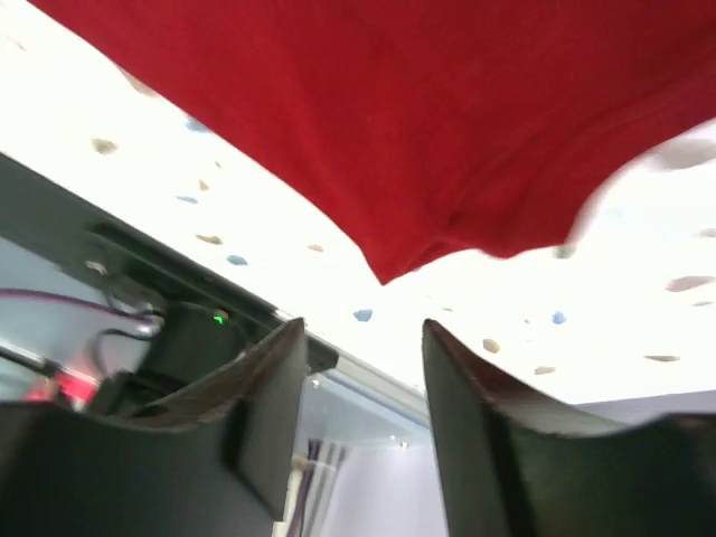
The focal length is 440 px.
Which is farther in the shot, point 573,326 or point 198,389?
point 573,326

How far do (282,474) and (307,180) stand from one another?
4.86 inches

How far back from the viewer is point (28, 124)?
0.723ft

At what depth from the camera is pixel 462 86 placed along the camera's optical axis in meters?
0.138

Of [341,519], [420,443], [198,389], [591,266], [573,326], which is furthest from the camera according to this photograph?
[341,519]

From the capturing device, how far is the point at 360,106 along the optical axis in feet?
0.504

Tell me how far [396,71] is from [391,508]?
0.491m

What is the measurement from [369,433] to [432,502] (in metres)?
0.102

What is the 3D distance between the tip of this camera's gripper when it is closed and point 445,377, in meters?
0.048

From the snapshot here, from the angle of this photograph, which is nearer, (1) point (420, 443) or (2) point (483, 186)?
(2) point (483, 186)

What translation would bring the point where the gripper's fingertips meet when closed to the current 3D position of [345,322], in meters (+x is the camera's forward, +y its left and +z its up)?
(0.162, 0.014, -0.015)

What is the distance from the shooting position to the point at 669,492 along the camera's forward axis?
34mm

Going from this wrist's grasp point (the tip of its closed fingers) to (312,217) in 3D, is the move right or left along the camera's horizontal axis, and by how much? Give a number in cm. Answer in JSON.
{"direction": "left", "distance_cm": 2.6}

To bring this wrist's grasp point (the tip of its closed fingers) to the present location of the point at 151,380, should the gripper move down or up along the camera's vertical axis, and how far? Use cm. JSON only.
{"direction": "down", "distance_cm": 4.8}

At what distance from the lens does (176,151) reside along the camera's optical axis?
208 mm

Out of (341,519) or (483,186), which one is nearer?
(483,186)

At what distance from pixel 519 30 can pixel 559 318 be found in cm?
16.3

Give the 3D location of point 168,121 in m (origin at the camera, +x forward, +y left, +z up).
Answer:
(0.194, 0.088, 0.068)

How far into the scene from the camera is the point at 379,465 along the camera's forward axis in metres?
0.550

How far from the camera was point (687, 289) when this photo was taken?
196mm

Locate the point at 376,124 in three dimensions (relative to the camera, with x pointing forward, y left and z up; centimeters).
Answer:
(15.8, -0.3, 5.4)

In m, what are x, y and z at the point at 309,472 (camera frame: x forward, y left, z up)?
(0.595, 0.078, -0.268)

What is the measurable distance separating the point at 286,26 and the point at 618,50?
3.81 inches

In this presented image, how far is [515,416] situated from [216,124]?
16.5cm

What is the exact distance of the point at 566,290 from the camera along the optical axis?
21.9cm

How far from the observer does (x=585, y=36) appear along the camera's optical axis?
0.381 ft

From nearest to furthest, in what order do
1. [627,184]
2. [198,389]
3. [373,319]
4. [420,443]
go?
[198,389] < [627,184] < [373,319] < [420,443]
